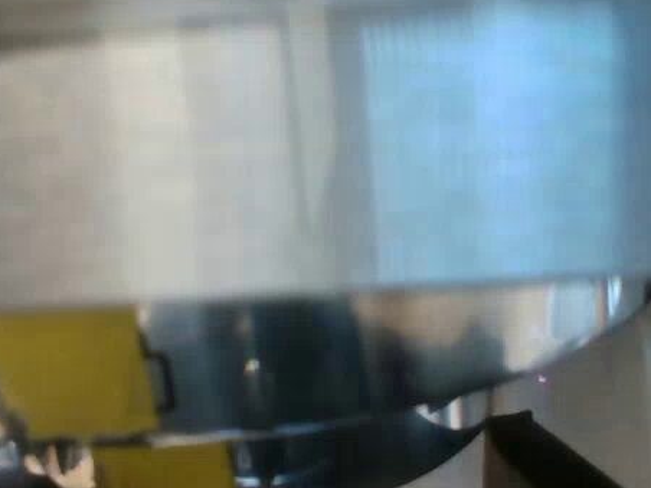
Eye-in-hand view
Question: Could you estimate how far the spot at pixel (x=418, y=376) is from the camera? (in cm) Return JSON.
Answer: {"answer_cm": 8.9}

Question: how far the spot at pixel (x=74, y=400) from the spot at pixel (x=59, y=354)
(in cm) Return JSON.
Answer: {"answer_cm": 0.4}

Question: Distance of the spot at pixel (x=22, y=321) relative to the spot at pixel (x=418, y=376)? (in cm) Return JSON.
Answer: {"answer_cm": 3.9}

